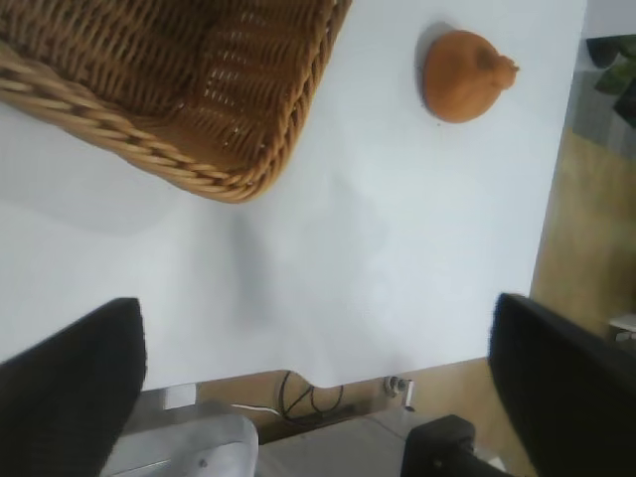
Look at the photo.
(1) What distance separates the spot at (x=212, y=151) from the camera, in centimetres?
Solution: 26.7
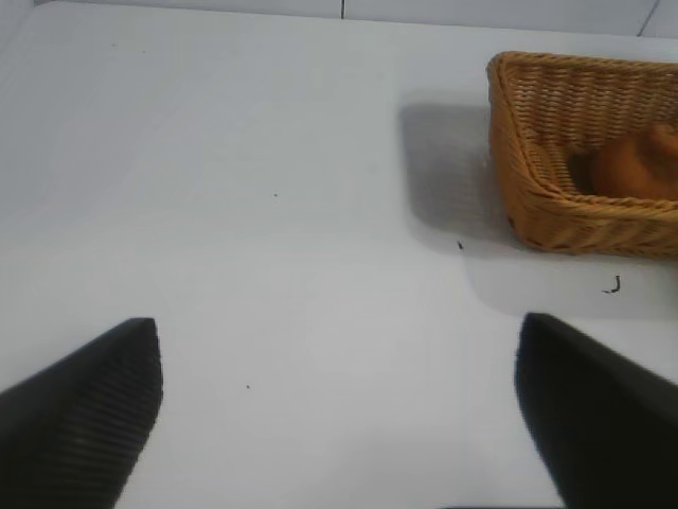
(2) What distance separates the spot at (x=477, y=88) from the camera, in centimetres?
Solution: 61.2
